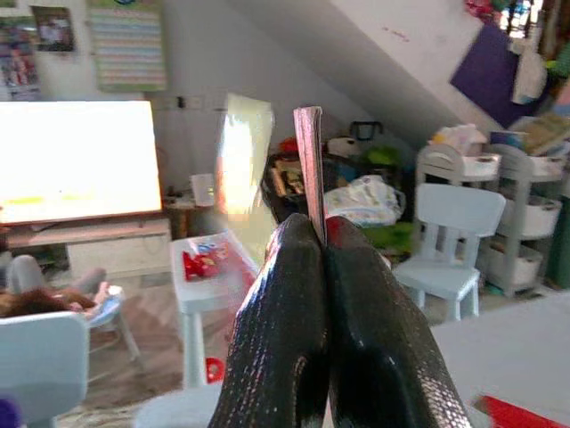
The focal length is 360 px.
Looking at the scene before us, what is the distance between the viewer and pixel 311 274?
0.219ft

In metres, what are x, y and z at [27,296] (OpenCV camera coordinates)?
(-0.746, 0.261, 1.051)

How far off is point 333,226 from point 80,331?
703 millimetres

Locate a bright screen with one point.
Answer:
(80, 160)

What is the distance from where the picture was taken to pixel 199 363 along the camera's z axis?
105.1cm

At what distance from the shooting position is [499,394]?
335 mm

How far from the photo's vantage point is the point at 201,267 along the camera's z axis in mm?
1083

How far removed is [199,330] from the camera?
40.66 inches

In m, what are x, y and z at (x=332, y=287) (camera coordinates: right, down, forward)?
(0.009, 0.015, 0.068)

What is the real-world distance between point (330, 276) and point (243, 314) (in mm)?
18

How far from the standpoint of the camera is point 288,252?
0.070m

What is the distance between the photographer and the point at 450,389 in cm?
6.1

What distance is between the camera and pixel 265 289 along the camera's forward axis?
0.064 meters
